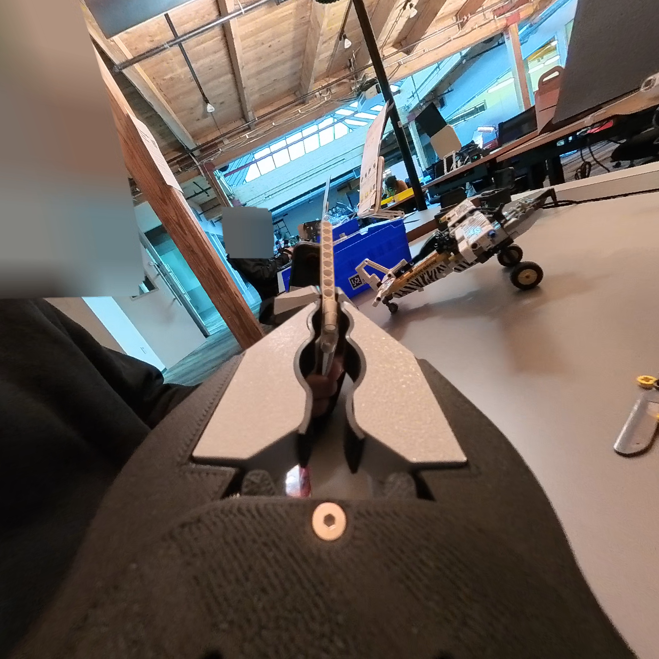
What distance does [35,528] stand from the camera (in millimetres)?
181

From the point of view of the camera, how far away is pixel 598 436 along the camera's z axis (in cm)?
15.2

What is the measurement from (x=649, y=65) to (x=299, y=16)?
5245mm

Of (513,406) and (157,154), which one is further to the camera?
(157,154)

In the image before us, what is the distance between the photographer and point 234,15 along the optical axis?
2.77 metres

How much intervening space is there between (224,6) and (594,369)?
4.55 meters

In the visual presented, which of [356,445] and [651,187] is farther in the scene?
[651,187]

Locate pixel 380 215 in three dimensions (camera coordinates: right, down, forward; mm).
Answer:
(253, -561, 1369)

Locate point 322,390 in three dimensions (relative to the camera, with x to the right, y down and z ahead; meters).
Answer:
(-0.006, 0.056, 0.255)

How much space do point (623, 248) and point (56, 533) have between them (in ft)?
1.85

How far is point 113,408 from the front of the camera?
0.902 ft

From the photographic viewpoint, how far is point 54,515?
0.19m

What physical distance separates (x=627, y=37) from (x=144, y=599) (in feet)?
2.03

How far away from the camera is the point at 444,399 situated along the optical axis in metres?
0.08

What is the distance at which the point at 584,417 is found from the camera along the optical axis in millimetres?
164

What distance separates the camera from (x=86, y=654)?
0.122ft

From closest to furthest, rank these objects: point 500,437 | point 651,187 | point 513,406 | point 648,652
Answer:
point 500,437
point 648,652
point 513,406
point 651,187
